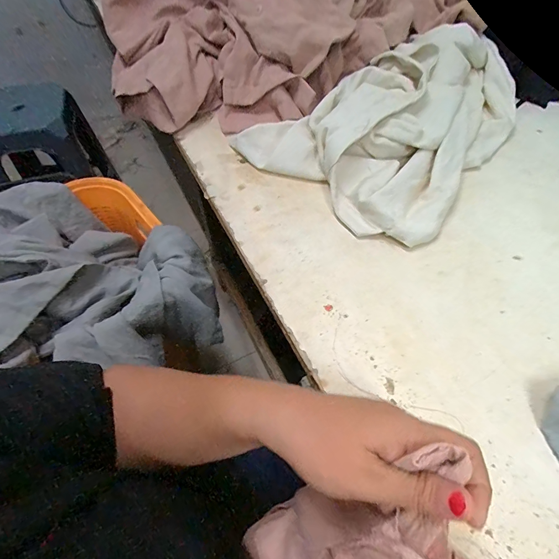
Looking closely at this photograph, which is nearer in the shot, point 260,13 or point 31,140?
point 260,13

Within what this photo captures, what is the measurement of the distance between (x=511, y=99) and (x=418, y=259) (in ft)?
1.34

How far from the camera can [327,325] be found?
0.37m

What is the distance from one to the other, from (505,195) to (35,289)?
2.330 ft

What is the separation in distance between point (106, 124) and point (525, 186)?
1634 mm

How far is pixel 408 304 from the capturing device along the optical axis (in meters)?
0.39

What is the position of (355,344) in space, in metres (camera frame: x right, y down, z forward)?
(0.079, 0.068, 0.360)

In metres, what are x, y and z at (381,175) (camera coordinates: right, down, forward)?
(0.135, -0.138, 0.458)

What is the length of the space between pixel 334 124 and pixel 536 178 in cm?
31.5

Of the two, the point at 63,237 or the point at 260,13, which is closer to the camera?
the point at 260,13

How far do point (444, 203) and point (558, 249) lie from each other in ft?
0.49

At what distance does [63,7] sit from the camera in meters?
1.17

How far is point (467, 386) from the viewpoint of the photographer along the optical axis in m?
0.33

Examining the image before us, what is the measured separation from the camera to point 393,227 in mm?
426

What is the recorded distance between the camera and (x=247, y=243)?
432 mm

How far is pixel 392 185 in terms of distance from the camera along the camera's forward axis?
1.416 ft

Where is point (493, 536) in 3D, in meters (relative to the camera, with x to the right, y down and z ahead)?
(0.167, 0.200, 0.269)

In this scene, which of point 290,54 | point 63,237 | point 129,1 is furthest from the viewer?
point 63,237

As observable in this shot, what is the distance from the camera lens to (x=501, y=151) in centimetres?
53.8

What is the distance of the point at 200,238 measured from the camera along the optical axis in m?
1.35

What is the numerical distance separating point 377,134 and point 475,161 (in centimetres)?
17.5

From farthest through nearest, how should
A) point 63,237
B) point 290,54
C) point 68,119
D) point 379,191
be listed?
point 68,119 → point 63,237 → point 290,54 → point 379,191

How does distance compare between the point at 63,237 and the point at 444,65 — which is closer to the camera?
the point at 444,65
